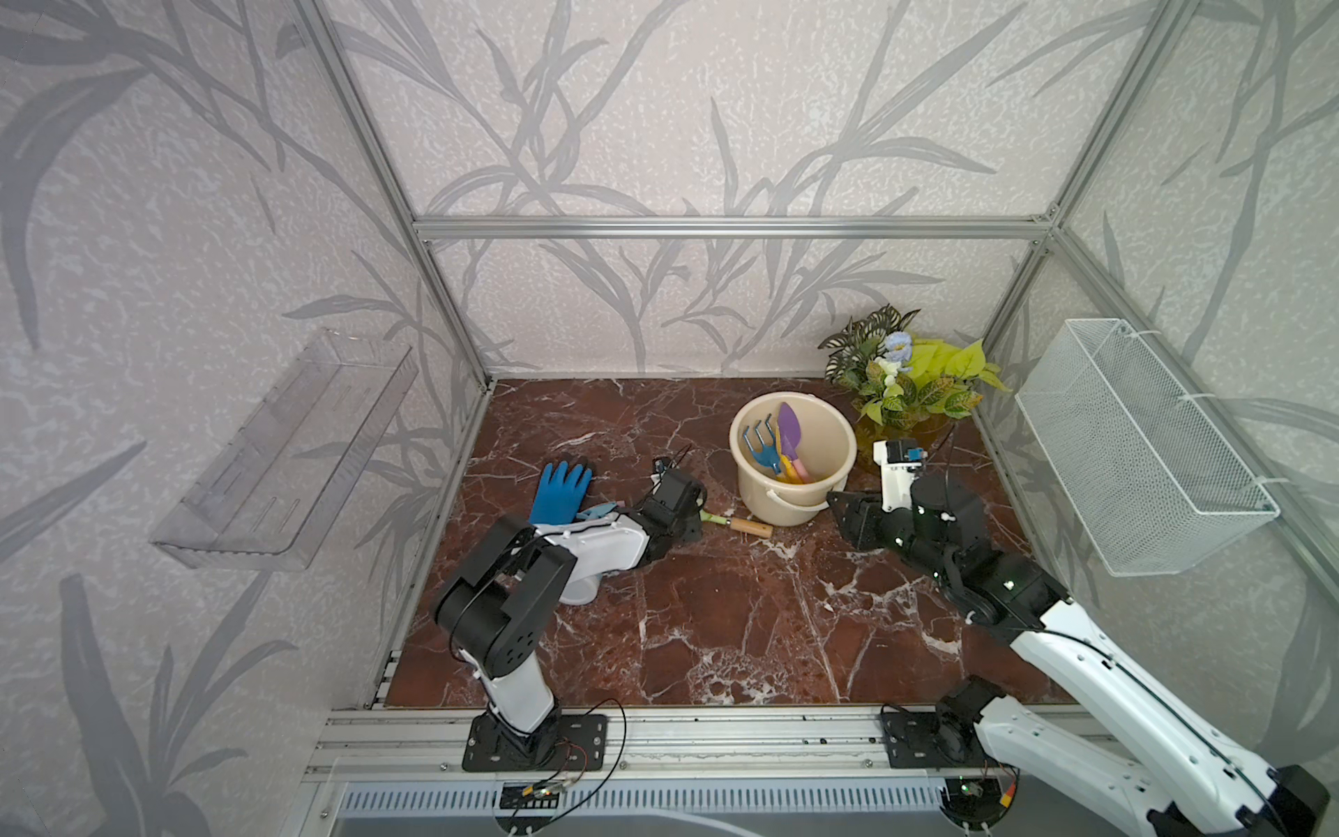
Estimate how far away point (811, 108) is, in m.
0.834
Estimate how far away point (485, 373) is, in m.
1.245
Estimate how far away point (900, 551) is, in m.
0.619
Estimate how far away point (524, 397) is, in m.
1.194
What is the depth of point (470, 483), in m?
1.048
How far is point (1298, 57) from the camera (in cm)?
59.1
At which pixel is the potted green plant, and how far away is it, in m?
(904, 382), 0.922 m
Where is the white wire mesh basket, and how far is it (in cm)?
(1164, 495), 61.5 cm
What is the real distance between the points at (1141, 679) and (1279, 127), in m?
0.669
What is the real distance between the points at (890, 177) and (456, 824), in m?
1.214
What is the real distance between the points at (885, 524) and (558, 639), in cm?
56.3
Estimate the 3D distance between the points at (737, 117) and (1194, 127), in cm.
64.5
